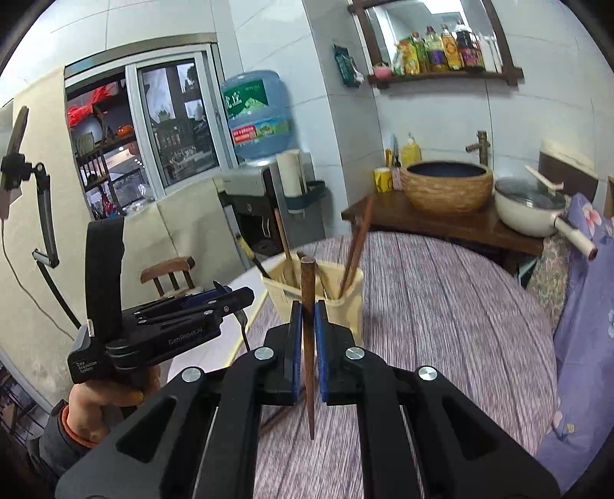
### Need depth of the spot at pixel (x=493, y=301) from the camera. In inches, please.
14.3 in.

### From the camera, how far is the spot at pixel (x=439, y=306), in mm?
404 mm.

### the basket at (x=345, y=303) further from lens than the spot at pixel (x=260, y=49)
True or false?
False.

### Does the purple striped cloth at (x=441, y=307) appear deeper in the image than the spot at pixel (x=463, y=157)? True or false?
False.

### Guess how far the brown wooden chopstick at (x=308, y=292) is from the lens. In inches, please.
4.8 in.

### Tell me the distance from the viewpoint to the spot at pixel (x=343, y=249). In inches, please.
26.6 in.

